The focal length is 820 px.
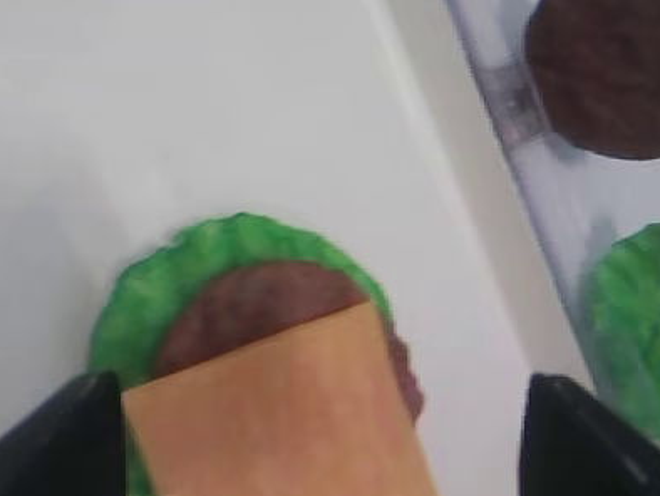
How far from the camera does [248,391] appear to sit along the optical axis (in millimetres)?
239

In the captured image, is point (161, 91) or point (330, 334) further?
point (161, 91)

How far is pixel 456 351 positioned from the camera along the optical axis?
346 millimetres

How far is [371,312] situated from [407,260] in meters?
0.081

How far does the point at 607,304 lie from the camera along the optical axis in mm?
375

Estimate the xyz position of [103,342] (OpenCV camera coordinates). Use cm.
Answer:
(-7.0, 2.9, 25.5)

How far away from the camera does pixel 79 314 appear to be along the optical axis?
0.273 m

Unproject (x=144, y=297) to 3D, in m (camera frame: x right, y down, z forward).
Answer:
(-0.059, 0.016, 0.260)

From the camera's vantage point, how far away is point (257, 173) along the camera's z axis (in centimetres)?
30.8

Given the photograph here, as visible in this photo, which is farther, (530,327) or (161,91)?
(530,327)

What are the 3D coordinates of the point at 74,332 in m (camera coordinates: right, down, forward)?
(-0.084, 0.028, 0.272)

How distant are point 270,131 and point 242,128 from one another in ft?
0.038

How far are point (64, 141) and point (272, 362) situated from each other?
0.106 metres

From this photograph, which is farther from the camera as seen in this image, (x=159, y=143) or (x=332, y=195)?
(x=332, y=195)

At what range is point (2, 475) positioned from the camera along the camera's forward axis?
8.8 cm

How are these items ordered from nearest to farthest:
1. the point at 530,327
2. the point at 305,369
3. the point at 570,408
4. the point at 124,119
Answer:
the point at 570,408, the point at 305,369, the point at 124,119, the point at 530,327

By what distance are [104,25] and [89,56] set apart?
0.013 metres

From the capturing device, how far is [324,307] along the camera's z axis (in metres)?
0.262

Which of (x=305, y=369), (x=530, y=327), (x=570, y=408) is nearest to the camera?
(x=570, y=408)

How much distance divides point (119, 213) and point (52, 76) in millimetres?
51

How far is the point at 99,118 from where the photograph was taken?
282 millimetres

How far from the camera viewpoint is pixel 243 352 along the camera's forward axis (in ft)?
0.786

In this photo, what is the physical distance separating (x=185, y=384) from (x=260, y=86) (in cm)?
13.0
